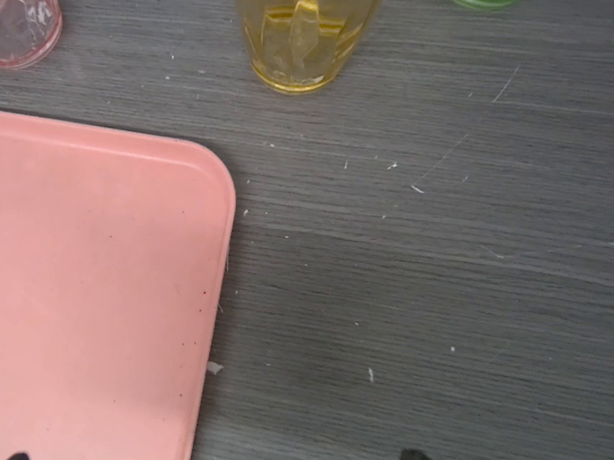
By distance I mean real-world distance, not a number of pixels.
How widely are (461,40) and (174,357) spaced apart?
24.0 centimetres

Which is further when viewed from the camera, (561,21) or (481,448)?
(561,21)

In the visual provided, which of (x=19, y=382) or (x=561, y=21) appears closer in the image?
(x=19, y=382)

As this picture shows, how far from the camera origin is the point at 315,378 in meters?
0.19

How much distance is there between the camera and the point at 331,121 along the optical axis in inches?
9.16

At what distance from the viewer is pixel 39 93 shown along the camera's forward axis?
21.4cm

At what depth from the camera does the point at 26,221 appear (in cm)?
19.0

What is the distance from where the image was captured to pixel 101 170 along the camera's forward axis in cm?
20.4

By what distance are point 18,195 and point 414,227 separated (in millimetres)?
225

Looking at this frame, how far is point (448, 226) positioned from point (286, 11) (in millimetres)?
131

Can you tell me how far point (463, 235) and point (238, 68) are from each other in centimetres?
15.6

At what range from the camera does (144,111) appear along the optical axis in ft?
0.72

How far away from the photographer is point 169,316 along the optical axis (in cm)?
18.8

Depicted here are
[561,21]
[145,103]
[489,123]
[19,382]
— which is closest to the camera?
[19,382]

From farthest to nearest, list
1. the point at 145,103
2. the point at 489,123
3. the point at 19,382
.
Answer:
the point at 489,123 > the point at 145,103 > the point at 19,382

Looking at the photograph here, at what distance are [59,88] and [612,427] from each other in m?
0.34

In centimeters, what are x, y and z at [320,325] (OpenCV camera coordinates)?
(0.5, 4.6, 20.0)

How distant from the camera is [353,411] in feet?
0.62

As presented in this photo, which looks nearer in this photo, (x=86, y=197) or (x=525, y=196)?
(x=86, y=197)

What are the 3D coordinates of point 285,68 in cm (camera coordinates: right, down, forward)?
(-1.4, -8.2, 21.5)

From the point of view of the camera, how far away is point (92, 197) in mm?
199

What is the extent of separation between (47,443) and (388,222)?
0.21m

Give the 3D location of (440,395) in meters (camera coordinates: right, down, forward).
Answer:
(0.061, 0.076, 0.199)
